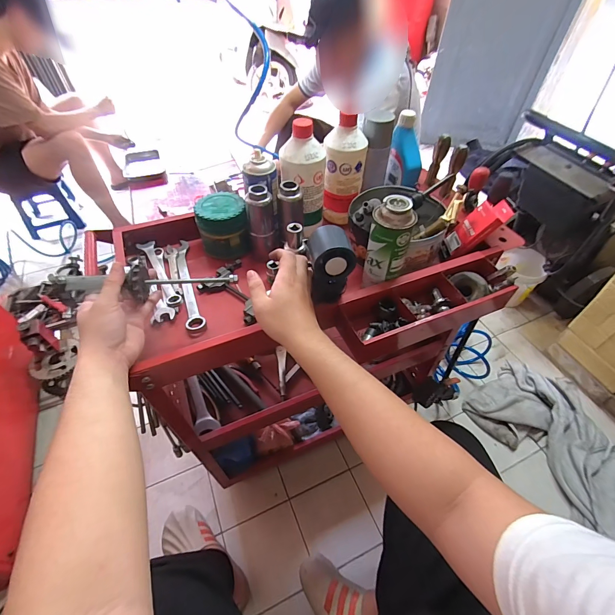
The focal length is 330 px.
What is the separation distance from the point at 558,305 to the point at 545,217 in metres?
0.395

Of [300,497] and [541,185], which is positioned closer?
[300,497]

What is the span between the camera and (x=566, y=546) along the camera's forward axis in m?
0.231

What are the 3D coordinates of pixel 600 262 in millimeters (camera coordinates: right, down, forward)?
(1178, -180, 1330)

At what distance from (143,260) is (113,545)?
1.760 ft

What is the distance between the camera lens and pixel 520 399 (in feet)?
3.643

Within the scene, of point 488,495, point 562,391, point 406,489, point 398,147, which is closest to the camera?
point 488,495

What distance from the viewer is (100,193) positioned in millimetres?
1659

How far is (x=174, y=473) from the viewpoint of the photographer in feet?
3.498

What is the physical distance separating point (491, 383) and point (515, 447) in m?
0.225

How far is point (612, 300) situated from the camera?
3.496ft

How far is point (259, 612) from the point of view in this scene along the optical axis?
81.7cm

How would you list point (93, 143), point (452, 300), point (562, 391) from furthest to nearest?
point (93, 143), point (562, 391), point (452, 300)

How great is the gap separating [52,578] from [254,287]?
0.331 metres

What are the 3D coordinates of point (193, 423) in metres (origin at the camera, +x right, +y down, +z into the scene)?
(-0.251, 0.254, 0.725)

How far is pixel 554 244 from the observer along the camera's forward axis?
1.338 metres

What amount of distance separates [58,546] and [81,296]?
0.344 m

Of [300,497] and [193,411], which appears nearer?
[193,411]

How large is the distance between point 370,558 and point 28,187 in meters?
2.244

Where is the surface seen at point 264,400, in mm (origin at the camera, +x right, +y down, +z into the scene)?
(-101, 219, 783)

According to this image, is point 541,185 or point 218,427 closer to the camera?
point 218,427

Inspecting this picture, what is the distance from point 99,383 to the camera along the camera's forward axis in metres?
0.367

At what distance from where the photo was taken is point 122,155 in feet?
7.079
